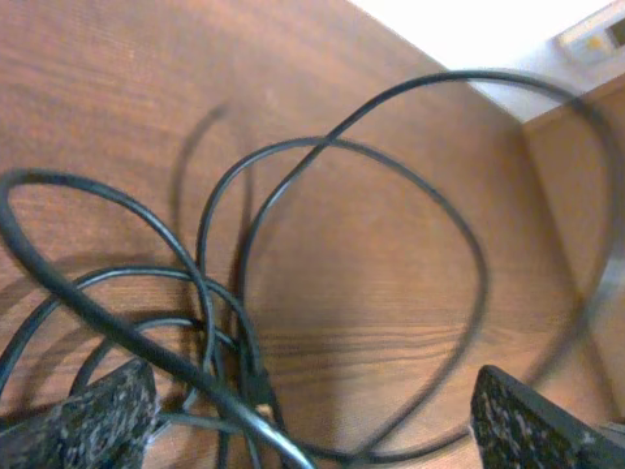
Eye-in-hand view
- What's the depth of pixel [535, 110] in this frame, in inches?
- 33.3 in
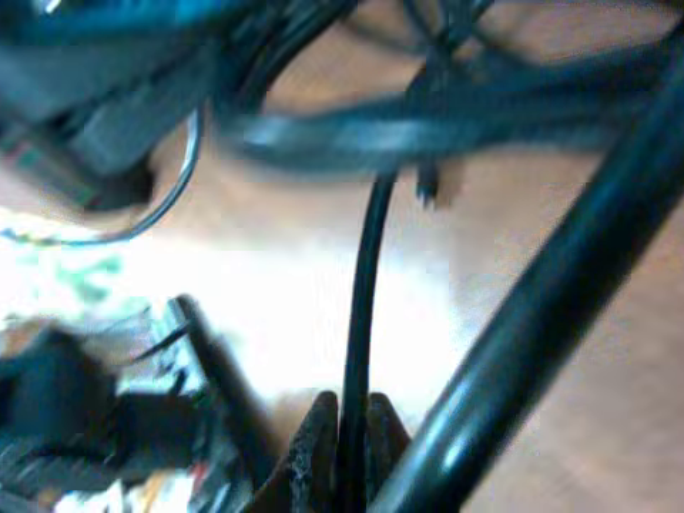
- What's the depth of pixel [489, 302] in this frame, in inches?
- 9.3 in
